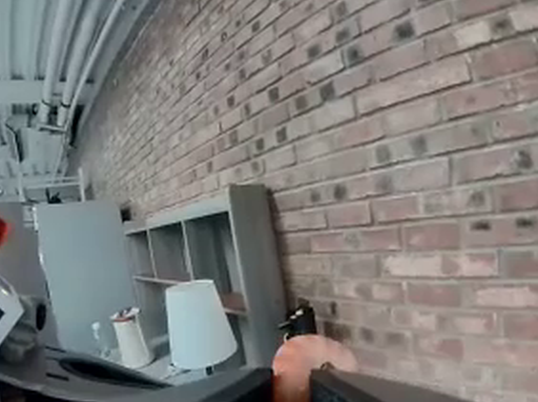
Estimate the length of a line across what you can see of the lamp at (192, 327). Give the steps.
Actual size ≈ 13.3 cm
Edge pixels: (168, 330), (227, 323)
Size in pixels = √((227 - 168)² + (330 - 323)²) = 59 px
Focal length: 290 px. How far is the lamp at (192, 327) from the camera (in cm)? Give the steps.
Distance = focal length × actual size / size in pixels = 290 × 13.3 / 59 = 65.4 cm
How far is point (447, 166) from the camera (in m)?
0.480
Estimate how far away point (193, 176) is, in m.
1.070
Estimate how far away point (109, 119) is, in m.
1.807
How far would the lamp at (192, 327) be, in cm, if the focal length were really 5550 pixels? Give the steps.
Distance = focal length × actual size / size in pixels = 5550 × 13.3 / 59 = 1251.1 cm
